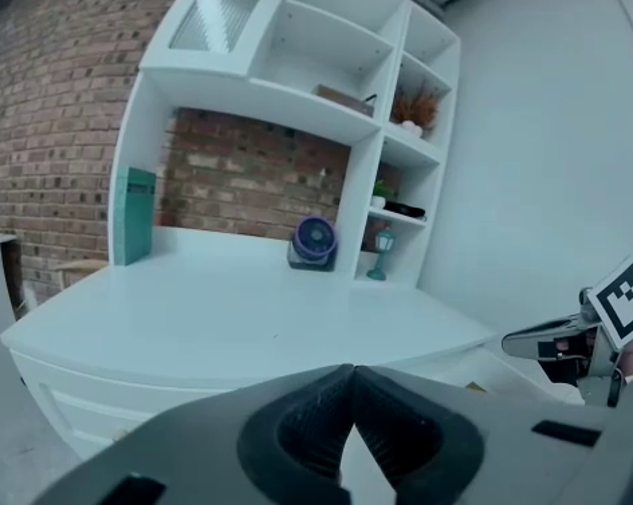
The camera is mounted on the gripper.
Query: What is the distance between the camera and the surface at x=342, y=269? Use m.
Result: 0.700 meters
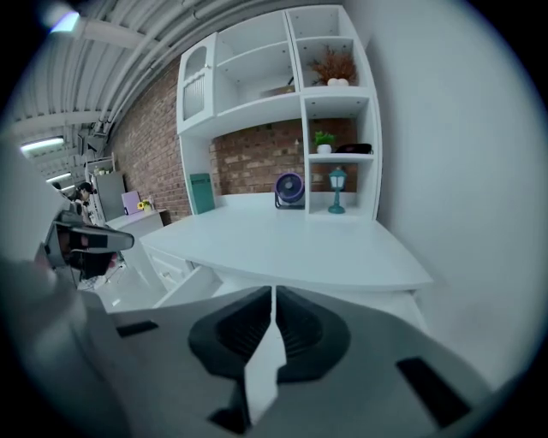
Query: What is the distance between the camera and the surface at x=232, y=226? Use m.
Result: 0.512 meters
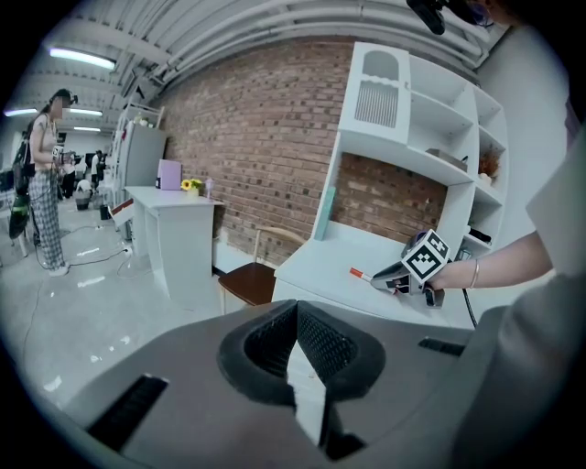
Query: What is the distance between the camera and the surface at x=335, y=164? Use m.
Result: 0.619 meters
